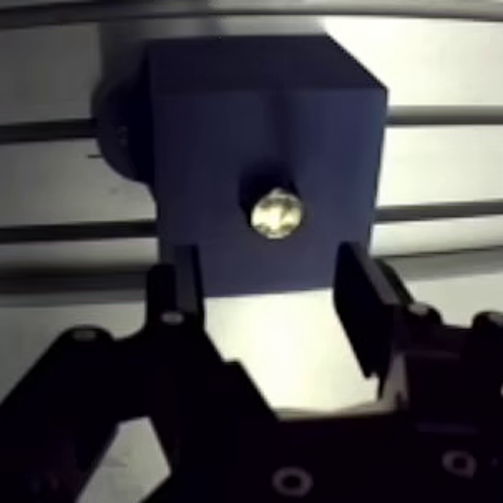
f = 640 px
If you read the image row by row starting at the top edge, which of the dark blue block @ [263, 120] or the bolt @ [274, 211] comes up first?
the dark blue block

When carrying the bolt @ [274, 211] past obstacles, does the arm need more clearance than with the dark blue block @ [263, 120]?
no

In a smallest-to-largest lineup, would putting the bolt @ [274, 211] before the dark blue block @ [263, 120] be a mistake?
no

